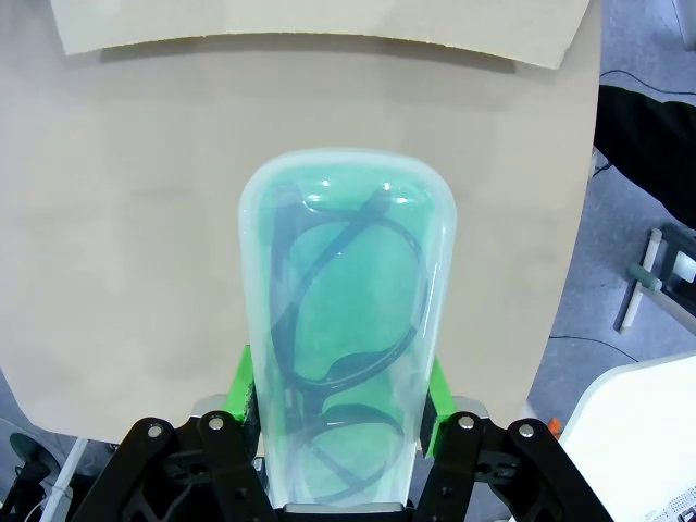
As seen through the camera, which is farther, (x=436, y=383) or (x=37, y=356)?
(x=37, y=356)

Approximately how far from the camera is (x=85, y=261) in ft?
0.915

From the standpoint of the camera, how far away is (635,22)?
3.167ft

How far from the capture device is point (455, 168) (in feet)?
0.907

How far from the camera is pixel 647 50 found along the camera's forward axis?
1.012 metres

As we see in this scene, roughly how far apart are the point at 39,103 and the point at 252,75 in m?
0.180

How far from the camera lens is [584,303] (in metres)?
1.394

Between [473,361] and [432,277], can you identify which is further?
[473,361]

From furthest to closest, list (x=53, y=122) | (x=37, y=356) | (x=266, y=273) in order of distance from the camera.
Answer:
1. (x=37, y=356)
2. (x=53, y=122)
3. (x=266, y=273)

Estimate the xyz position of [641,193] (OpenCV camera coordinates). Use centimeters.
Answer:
(112.9, -29.1, 120.4)

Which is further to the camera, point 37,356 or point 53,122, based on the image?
point 37,356

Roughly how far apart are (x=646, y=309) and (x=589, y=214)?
64.7cm

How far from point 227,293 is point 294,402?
20.2 centimetres

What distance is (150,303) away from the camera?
30.0 cm

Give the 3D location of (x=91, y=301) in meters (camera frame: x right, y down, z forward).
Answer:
(-0.225, 0.029, 0.294)

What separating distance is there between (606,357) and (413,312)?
6.106 ft

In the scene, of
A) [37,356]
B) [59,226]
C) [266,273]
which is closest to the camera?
[266,273]

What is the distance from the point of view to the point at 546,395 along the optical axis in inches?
62.30

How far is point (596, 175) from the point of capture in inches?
46.54

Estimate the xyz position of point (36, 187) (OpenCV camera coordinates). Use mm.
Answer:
(-258, -67, 248)

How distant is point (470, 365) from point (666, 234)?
1.485m

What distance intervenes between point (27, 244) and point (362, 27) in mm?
323

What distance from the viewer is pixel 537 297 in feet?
1.085
